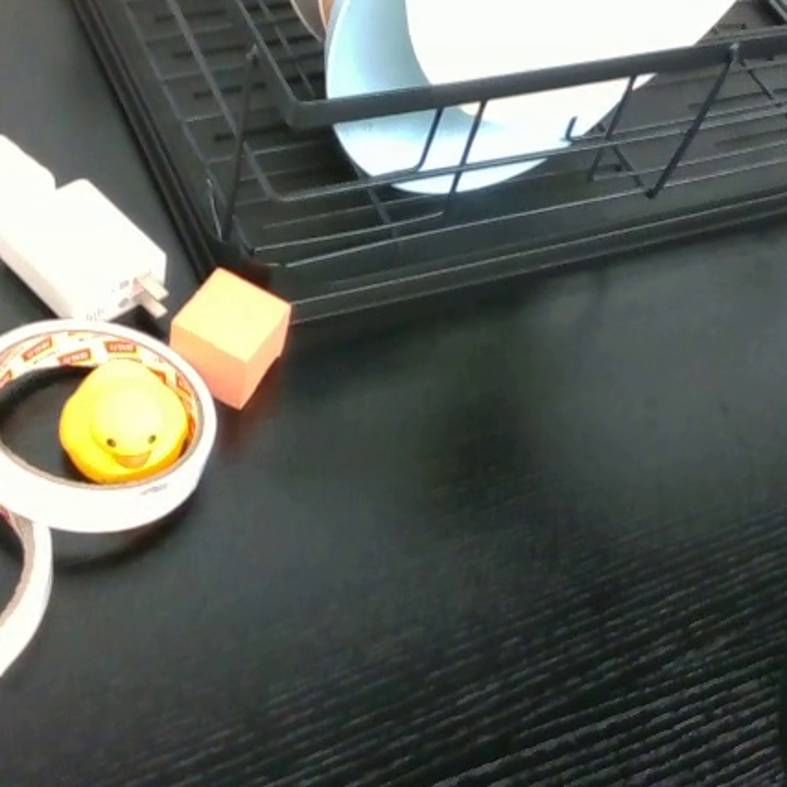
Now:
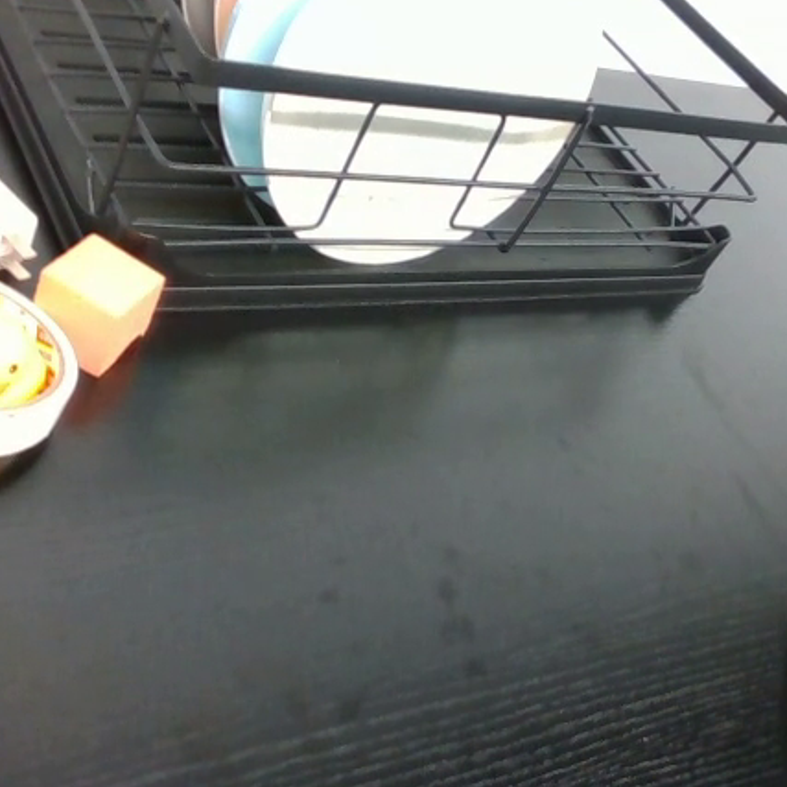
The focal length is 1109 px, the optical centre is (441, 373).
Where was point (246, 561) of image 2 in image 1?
[393, 593]
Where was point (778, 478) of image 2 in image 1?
out of view
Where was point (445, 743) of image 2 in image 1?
[601, 770]
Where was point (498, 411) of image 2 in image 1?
[650, 380]
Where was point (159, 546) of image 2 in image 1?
[309, 588]
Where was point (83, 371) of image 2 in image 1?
[225, 408]
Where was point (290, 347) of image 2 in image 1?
[427, 341]
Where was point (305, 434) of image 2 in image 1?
[446, 440]
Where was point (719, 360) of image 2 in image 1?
out of view
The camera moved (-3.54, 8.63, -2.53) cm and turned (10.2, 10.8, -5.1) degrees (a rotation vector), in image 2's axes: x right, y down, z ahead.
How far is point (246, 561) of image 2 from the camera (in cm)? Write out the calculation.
In image 1: (393, 593)
Lens distortion: small
Corrected for the turn = (393, 593) rotated by (-10.2, -10.8, 5.1) degrees = (140, 803)
Shift in y = 803 − 561 = 242 px
Pixels from centre = 803 − 373 = 430 px
Depth = (focal length × move down − pixels from centre × move ahead) / shift = (1109 × 8.63 − 430 × (-2.53)) / 242 = (9570.67 − (-1087.9)) / 242 = 10658.57 / 242 = 44.0 cm
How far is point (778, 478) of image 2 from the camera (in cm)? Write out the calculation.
In image 1: out of view, so can't triangulate
Depth by eye ≈ 63.8 cm
